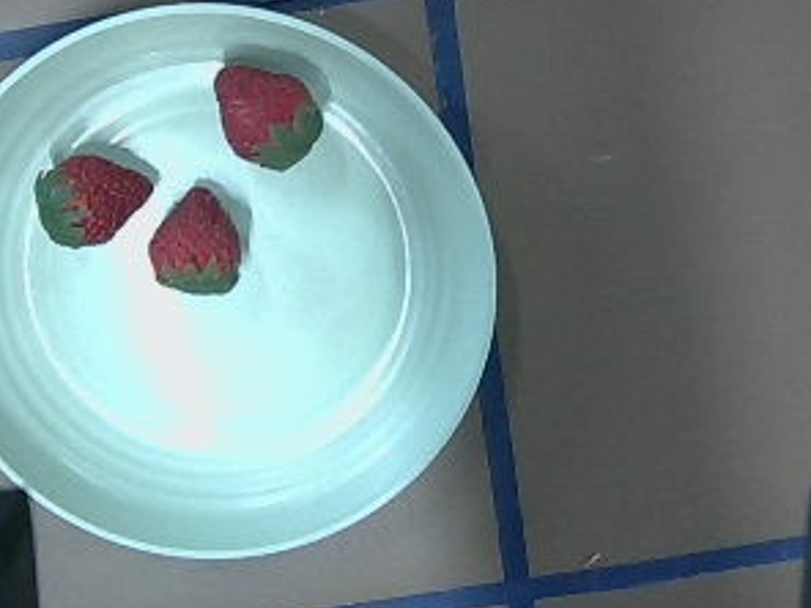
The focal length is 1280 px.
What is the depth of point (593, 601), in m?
0.49
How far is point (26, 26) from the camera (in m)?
0.44
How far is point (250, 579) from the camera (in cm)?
49.1
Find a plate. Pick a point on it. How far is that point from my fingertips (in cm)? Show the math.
Where the fingertips would meet: at (418, 509), depth: about 15.9 cm
Plate: at (234, 423), depth: about 46.9 cm
Forward = object depth - fingertip depth = 46.9 - 15.9 = 31.0 cm
Right of the fingertips: about -4.5 cm
Down from the fingertips: about 4.4 cm
Total distance = sqrt(forward^2 + right^2 + down^2) = sqrt(31.0^2 + (-4.5)^2 + 4.4^2) = 31.6 cm
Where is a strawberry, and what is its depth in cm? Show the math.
Location: (269, 119)
Edge pixels: (219, 106), (318, 131)
Size in pixels = sqrt((318 - 219)^2 + (131 - 106)^2) = 102 px
Physical size: about 3.3 cm
Distance = focal length * physical size / size in pixels = 1280 * 3.3 / 102 = 41.4 cm
